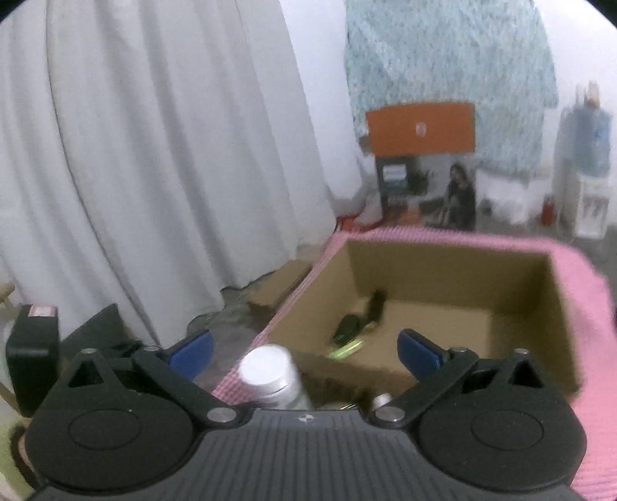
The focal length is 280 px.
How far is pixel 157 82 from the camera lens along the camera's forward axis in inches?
34.66

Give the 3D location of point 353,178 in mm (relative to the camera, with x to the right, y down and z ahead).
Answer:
(294, -524, 1741)

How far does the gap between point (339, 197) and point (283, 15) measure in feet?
3.450

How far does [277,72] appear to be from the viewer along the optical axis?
3.960 ft

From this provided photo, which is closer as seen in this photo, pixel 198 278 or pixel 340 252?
pixel 340 252

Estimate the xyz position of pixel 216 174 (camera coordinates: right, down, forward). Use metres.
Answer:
(-0.401, -0.395, 1.211)

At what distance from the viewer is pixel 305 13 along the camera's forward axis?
1.135 metres

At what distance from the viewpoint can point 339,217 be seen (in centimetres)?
159.5

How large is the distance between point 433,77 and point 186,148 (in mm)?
1386

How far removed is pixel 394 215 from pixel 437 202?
0.206 m

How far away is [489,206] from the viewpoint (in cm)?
149.6

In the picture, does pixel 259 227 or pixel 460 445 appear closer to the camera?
pixel 460 445

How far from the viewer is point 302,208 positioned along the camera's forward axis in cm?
160.5

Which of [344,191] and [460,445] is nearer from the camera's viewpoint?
[460,445]

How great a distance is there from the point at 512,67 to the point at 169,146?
179.5cm

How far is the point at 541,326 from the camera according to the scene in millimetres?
280

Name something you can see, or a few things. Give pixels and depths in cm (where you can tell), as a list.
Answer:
- bottle [270, 376]: 23.7 cm
- green stick [345, 350]: 36.3 cm
- box [555, 308]

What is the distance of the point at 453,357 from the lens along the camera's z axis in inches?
3.13
